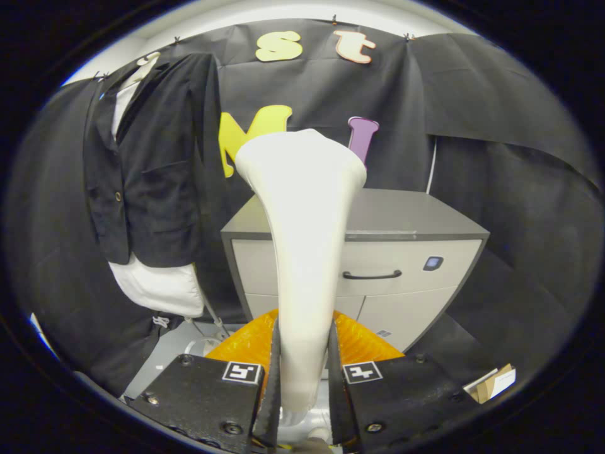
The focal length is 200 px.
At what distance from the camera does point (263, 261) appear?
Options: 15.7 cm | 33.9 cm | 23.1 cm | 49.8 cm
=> 33.9 cm
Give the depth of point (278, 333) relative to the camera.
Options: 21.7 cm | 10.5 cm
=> 10.5 cm
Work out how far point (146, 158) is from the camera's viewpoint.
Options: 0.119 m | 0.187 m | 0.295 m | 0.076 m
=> 0.295 m
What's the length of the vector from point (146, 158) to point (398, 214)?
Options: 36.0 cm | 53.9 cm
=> 53.9 cm
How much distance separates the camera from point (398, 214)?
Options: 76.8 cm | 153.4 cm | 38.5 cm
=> 38.5 cm
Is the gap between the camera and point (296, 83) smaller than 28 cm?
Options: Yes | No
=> No
